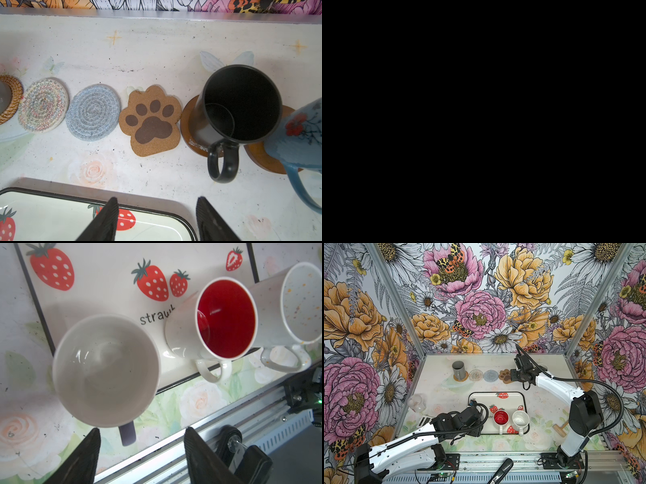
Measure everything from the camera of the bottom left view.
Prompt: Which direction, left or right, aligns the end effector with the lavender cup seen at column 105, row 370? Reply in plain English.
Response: In the photo, the lavender cup seen at column 105, row 370 is found to the left of the gripper.

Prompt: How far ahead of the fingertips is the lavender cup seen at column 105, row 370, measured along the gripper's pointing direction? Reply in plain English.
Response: Looking down the gripper's axis, the fingertips are behind the lavender cup seen at column 105, row 370 by 0.105 metres.

